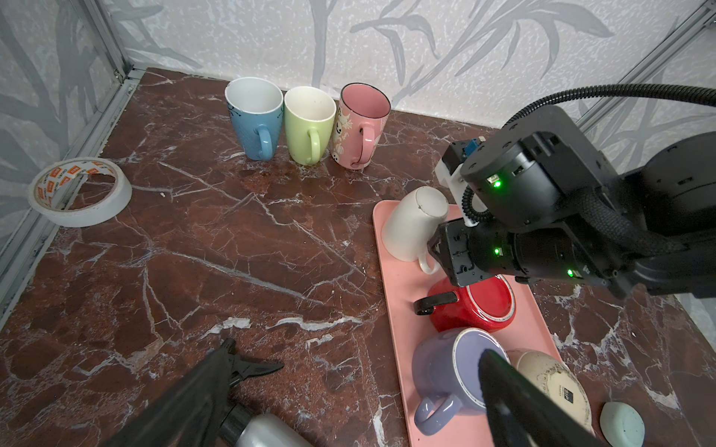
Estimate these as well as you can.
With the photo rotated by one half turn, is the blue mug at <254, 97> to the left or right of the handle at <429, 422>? Right.
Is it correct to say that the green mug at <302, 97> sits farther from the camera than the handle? Yes.
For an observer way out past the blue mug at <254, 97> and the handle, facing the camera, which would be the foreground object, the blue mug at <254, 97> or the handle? The blue mug.
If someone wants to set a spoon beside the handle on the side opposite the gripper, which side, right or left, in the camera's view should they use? Right.
